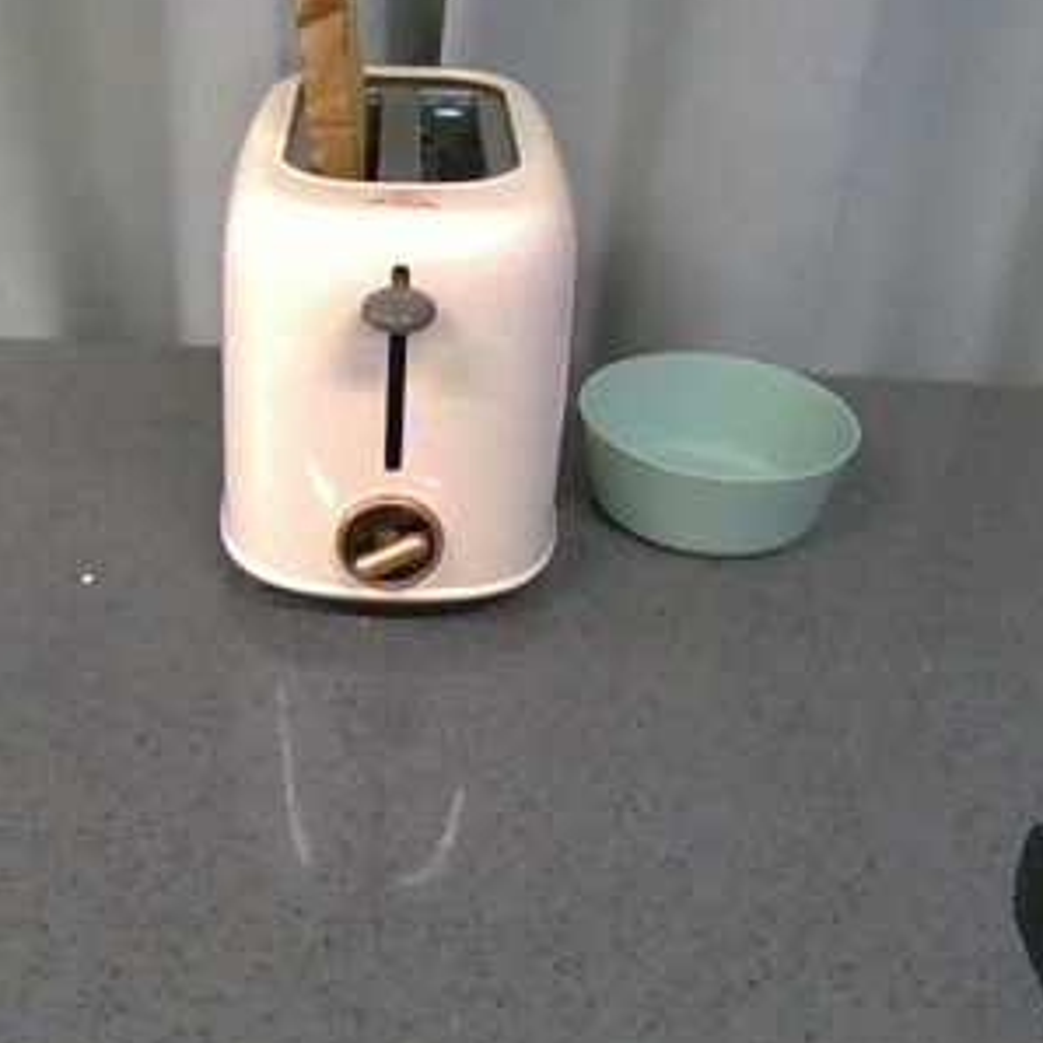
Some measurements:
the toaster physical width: 0.122 metres
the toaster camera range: 0.448 metres
